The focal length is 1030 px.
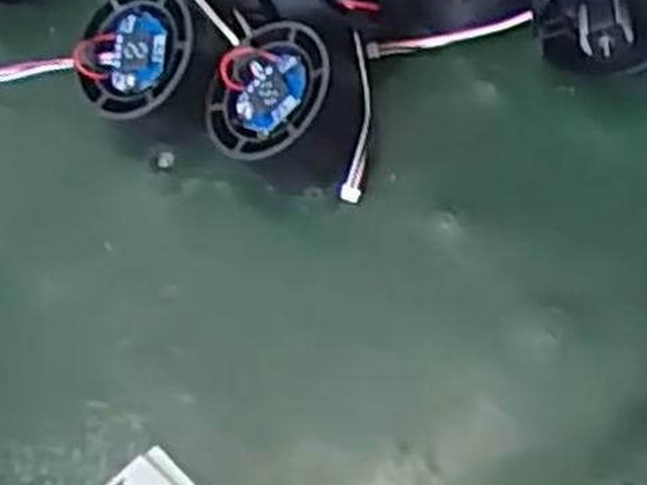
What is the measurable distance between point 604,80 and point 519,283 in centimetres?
9.9

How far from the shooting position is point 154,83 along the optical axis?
398mm

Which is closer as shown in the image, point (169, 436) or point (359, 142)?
point (169, 436)

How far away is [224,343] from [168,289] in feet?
0.110

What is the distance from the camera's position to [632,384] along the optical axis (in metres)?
0.317

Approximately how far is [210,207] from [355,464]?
0.123m

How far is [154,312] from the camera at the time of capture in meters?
0.371

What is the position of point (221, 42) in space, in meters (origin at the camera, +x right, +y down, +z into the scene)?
(-0.037, -0.074, 0.397)

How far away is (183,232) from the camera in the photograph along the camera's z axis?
0.390 metres

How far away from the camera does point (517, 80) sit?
0.408 metres

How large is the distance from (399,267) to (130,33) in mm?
139

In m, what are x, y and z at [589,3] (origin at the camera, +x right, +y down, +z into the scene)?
(0.098, -0.088, 0.374)

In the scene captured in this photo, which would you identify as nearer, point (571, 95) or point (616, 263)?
point (616, 263)

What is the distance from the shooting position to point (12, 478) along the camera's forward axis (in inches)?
13.17

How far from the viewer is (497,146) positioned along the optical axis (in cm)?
39.0

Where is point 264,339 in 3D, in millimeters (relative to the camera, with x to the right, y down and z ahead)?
(-20, 33, 355)

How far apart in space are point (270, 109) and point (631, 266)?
140 mm

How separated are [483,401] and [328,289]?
73 mm

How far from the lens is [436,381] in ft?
1.083

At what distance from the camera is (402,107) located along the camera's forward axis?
16.16 inches
